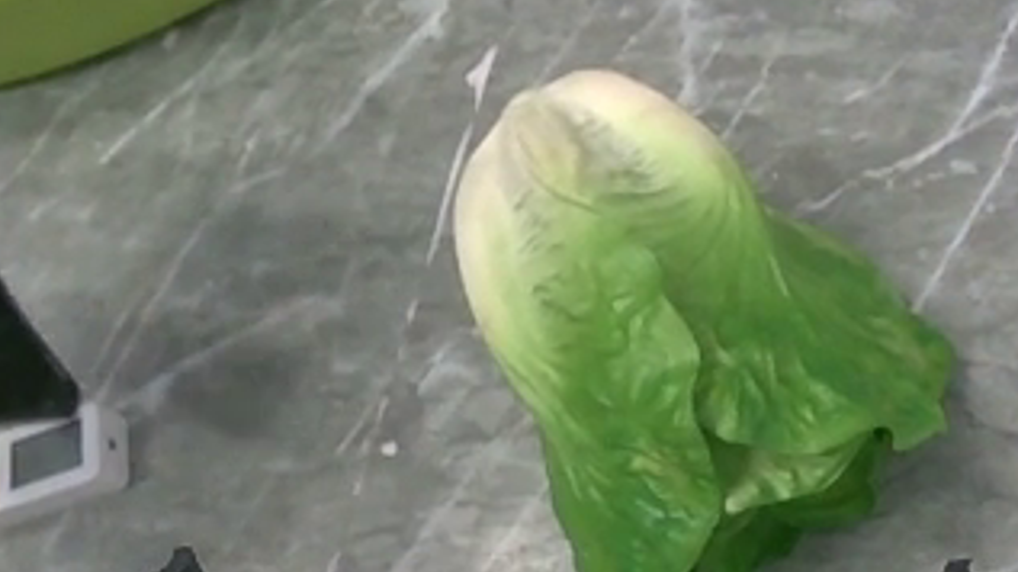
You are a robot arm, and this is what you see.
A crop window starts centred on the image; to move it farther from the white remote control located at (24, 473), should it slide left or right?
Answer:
right
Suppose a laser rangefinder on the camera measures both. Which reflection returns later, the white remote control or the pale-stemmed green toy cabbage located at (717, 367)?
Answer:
the white remote control
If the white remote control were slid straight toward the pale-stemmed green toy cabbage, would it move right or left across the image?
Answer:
right
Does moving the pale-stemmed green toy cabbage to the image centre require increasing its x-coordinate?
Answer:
no
